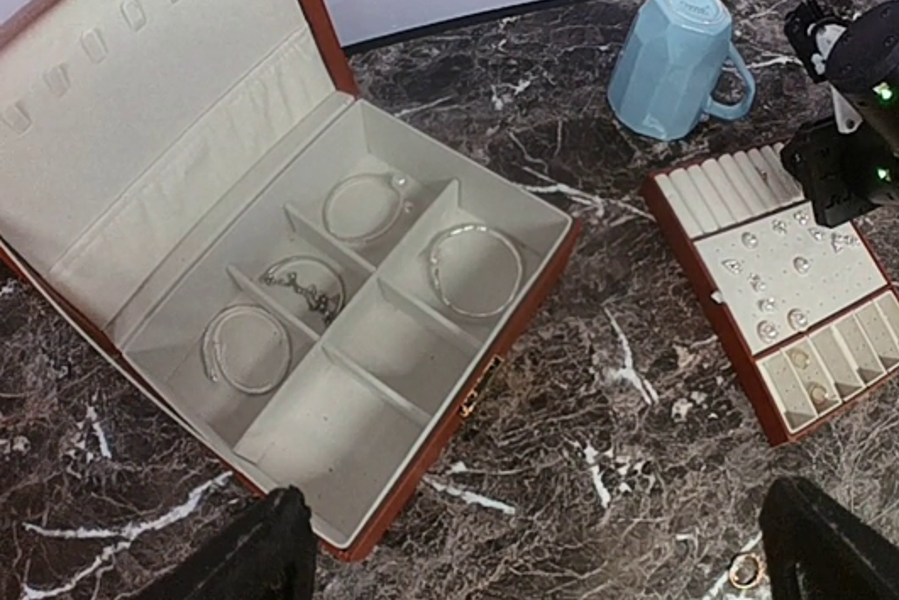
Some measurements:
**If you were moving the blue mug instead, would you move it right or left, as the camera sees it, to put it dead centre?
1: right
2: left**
2

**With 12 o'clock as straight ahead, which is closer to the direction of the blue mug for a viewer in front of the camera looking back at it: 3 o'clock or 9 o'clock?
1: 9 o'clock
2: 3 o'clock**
1

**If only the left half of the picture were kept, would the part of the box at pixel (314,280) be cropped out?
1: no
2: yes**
1

